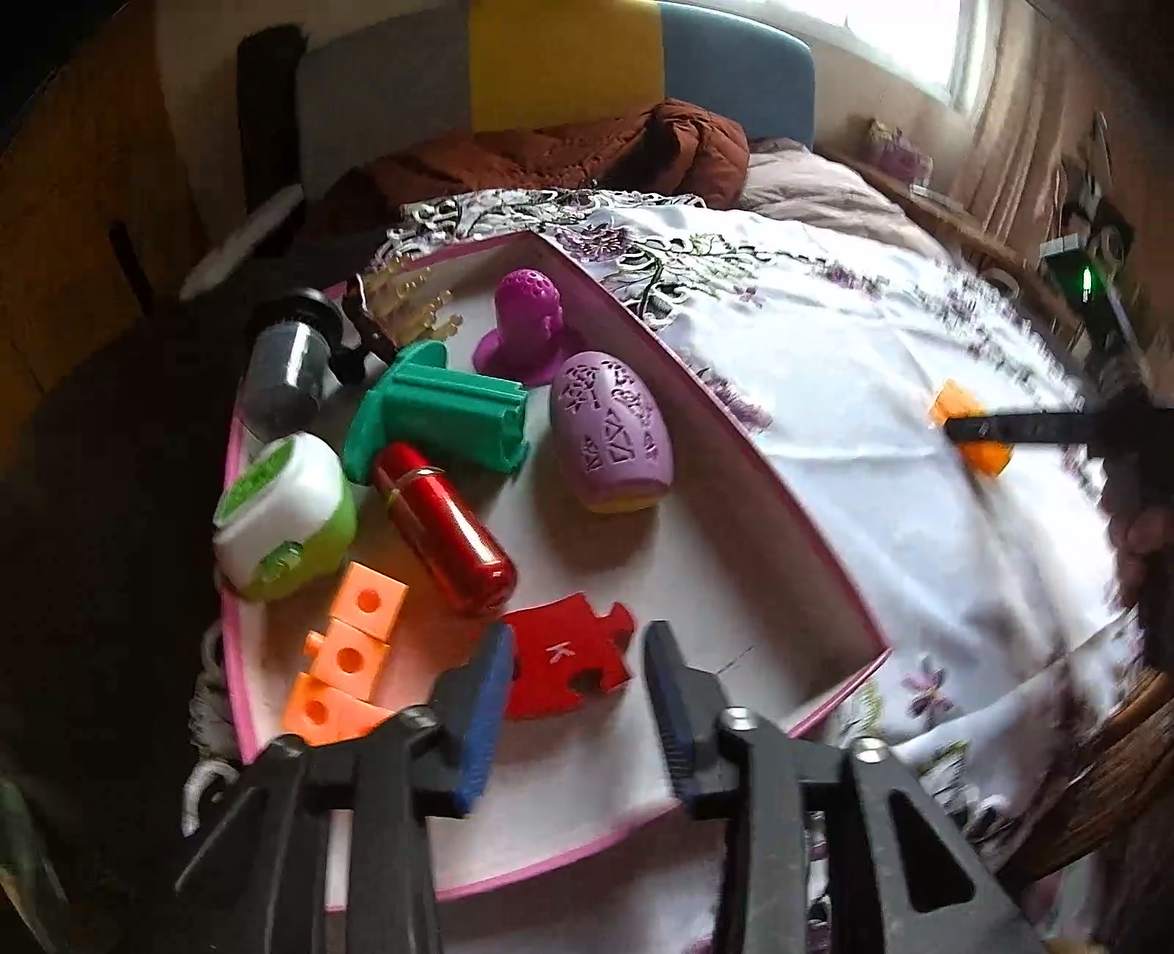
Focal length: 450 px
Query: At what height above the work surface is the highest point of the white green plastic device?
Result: 4.4 cm
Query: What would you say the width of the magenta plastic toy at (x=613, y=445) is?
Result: 4.1 cm
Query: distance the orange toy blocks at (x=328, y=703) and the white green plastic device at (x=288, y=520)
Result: 5.4 cm
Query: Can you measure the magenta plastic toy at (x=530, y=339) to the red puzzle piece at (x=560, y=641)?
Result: 13.9 cm
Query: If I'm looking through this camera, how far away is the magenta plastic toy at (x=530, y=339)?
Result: 19.9 cm
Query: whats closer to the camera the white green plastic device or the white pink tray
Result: the white green plastic device
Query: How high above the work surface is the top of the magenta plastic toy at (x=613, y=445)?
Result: 2.7 cm
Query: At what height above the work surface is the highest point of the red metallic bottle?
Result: 1.9 cm
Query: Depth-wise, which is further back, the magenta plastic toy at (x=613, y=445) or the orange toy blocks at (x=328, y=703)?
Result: the magenta plastic toy
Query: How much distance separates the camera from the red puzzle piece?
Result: 12.7 cm
